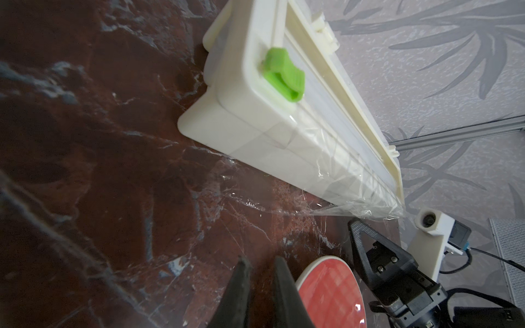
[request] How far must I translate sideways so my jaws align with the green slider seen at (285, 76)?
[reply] right 0.010 m
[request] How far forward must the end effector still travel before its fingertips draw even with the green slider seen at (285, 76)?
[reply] about 0.019 m
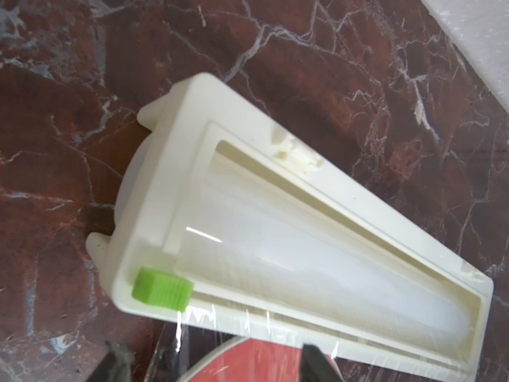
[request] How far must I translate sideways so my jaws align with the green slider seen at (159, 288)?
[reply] left 0.019 m
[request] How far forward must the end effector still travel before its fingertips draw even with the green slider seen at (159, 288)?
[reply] about 0.024 m
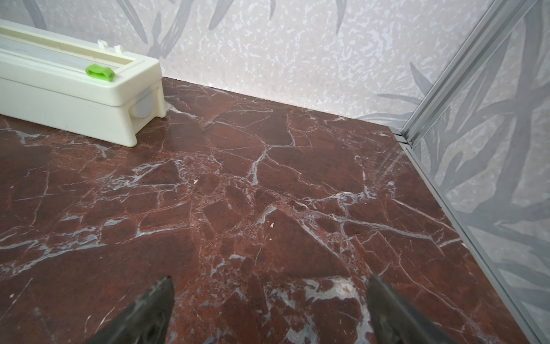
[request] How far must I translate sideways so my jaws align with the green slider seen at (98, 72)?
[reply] left 0.170 m
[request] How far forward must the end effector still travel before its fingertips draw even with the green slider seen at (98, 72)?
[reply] about 0.148 m
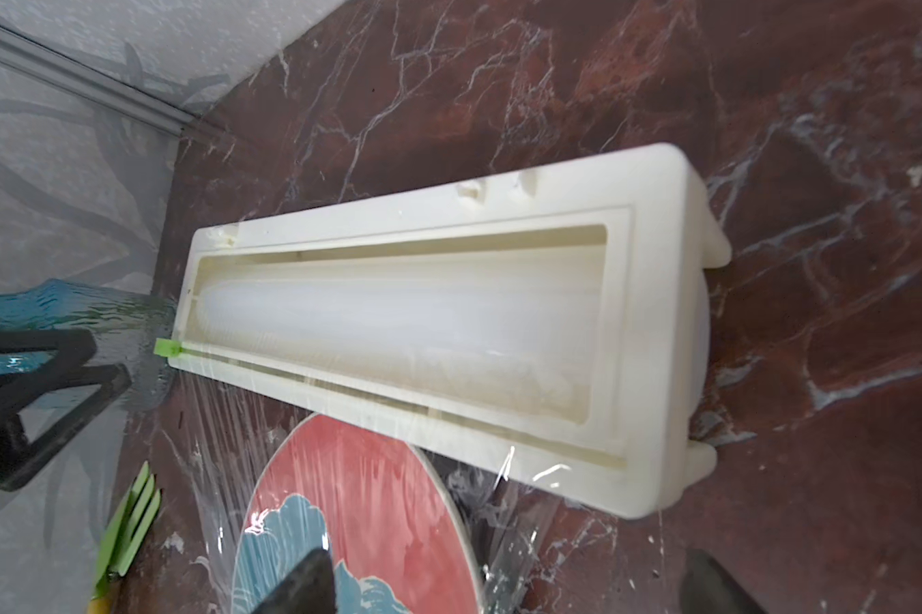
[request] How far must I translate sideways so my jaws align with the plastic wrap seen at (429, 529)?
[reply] left 0.037 m
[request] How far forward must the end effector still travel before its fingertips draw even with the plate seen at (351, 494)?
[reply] about 0.136 m
